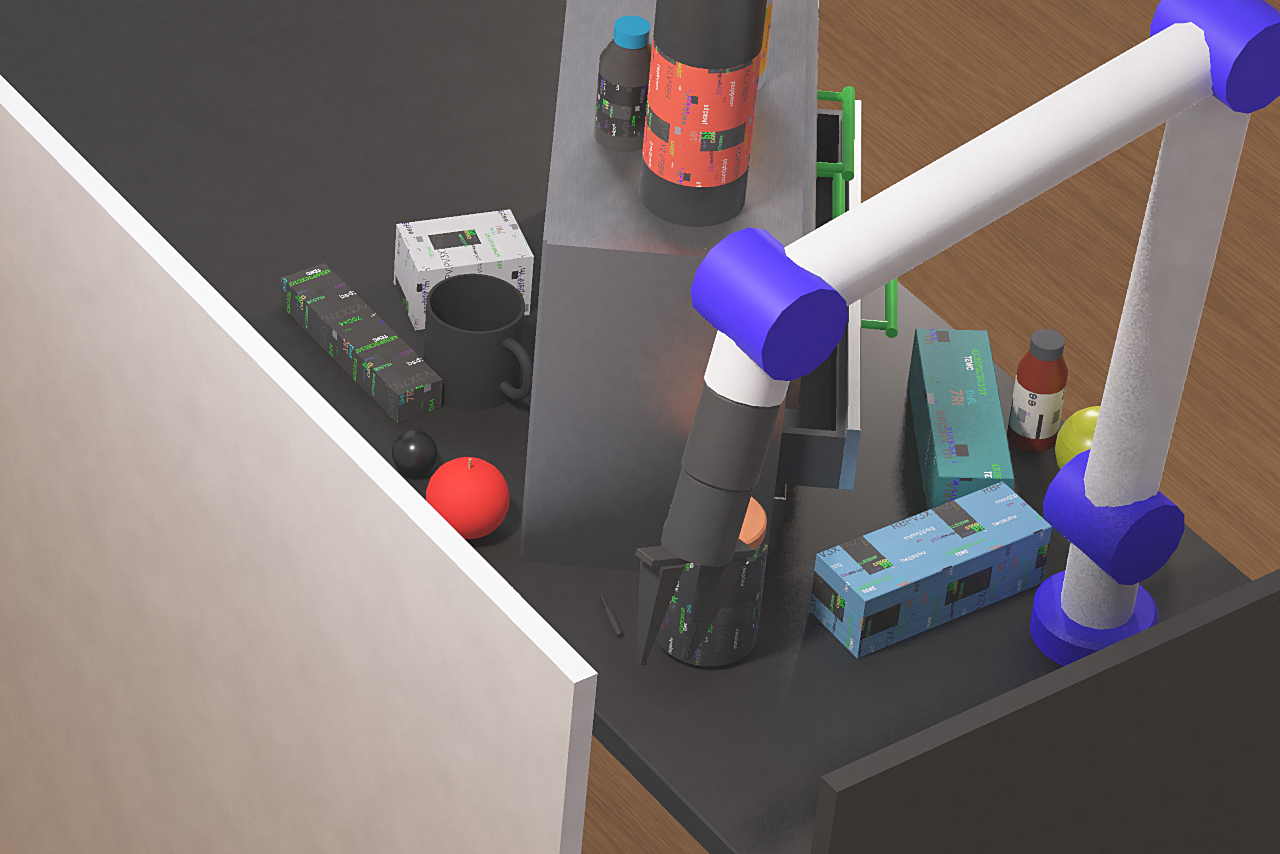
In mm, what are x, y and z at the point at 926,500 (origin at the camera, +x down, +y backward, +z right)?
(65, -3796, 252)

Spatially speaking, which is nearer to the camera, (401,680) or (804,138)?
(401,680)

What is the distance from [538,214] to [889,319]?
1.493 feet

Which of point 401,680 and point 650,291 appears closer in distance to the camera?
point 401,680

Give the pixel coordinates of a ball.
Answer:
(414,452)

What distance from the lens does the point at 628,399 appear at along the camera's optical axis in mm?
3583

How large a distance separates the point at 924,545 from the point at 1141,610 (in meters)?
0.192

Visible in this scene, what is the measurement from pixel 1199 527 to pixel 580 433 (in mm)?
1545

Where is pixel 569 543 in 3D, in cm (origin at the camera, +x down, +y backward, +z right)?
(10.0, -368.4, -6.0)

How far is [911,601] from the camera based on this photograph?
363.0 cm

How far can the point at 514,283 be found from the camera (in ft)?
12.930

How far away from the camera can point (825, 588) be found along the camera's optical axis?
364.1cm

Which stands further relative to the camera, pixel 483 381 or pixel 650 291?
pixel 483 381

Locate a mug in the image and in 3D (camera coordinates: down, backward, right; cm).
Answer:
[477, 341], at (-7.5, -380.6, -14.3)

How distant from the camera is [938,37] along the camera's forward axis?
5.745 m

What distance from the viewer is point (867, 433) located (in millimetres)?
3872

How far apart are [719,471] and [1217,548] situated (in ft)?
6.005

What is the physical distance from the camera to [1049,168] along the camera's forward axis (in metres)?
3.246

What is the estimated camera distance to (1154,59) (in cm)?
327.2
